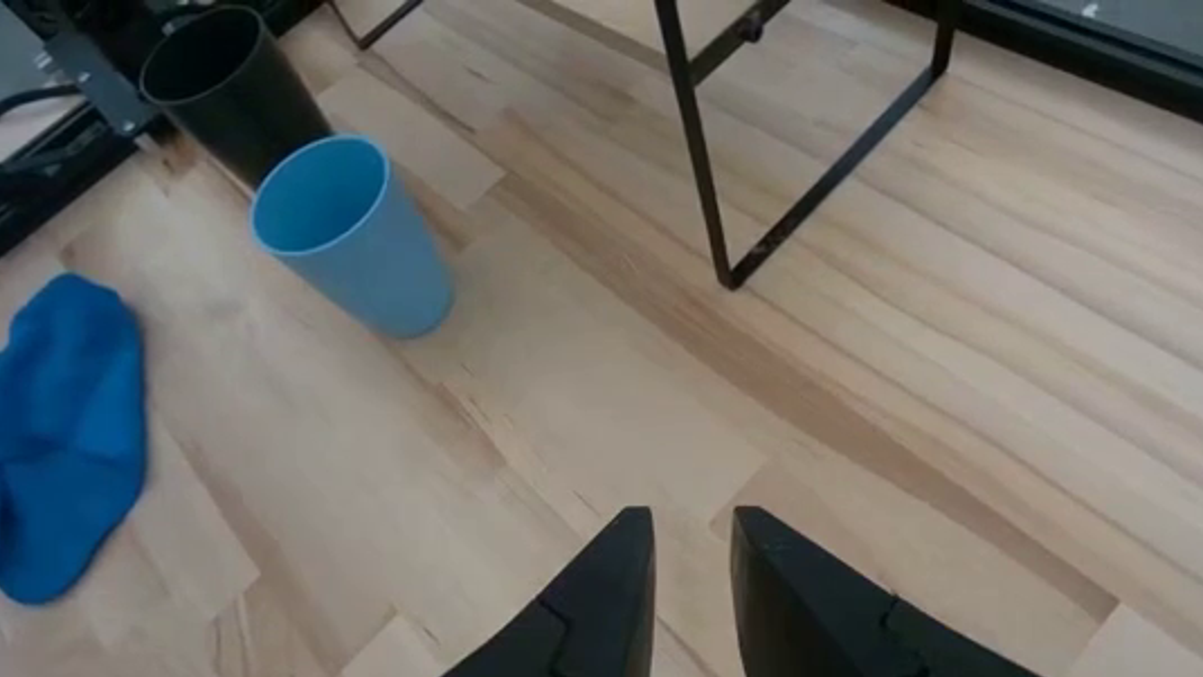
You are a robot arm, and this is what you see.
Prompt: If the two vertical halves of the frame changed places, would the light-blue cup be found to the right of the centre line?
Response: Yes.

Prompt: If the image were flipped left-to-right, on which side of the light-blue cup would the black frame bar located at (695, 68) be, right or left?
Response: Left.

